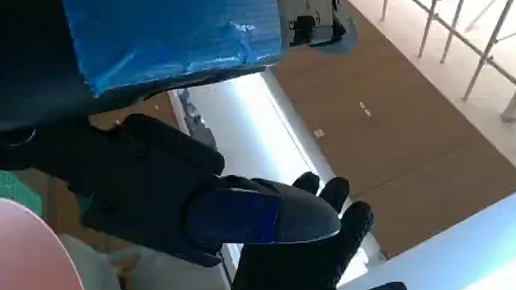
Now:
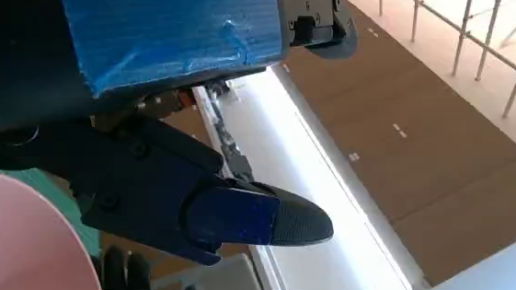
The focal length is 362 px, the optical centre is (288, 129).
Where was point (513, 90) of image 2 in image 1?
[475, 74]
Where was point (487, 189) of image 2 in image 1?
[443, 168]
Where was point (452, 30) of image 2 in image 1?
[421, 12]
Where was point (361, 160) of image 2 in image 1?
[325, 137]
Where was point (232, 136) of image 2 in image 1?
[197, 108]
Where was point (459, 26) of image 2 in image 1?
[428, 7]
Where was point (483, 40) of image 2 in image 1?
[450, 23]
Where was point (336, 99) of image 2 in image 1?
[303, 75]
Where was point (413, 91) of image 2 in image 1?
[380, 70]
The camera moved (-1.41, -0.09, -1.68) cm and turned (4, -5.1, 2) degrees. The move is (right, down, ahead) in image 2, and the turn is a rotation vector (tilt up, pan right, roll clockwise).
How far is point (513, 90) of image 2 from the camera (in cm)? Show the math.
Match in image 1: (475, 74)
Lens distortion: small
Without the rotation = (475, 74) rotated by (-4, 5.1, -2) degrees = (514, 90)
Disparity in x = 514 - 513 = 1 px, too small to triangulate
Depth by eye ≈ 252.6 cm
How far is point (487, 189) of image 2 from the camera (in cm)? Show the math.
Match in image 1: (443, 168)
Lens distortion: small
Without the rotation = (443, 168) rotated by (-4, 5.1, -2) degrees = (486, 190)
Disparity in x = 486 - 487 = -1 px, too small to triangulate
Depth by eye ≈ 200.5 cm
